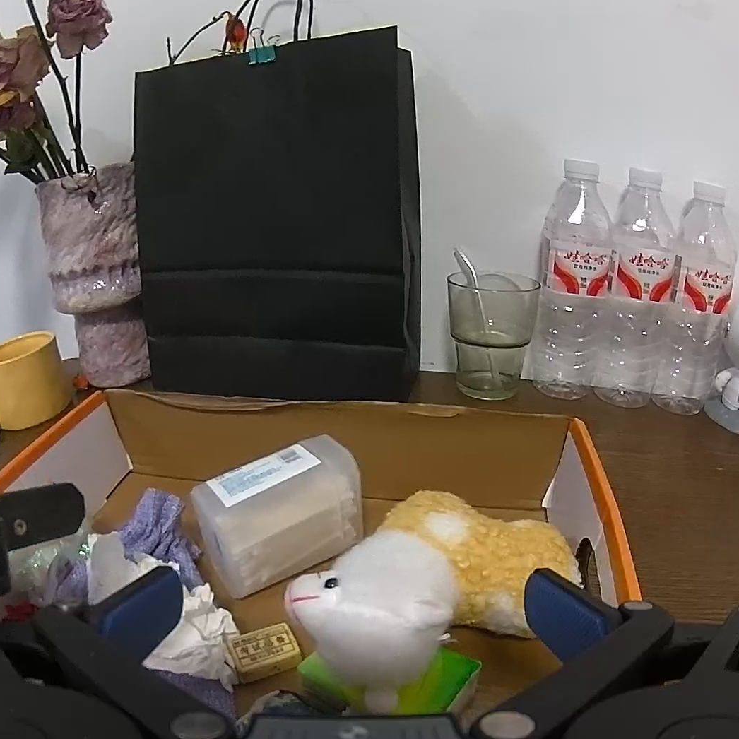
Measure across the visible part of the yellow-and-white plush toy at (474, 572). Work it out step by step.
Actual size ≈ 5.2 cm
Opposite edges: (458, 624), (491, 518)
Size in pixels = √((491 - 458)² + (624 - 518)²) = 111 px
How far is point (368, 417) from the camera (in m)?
0.32
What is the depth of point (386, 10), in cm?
36.8
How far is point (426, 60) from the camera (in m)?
0.39
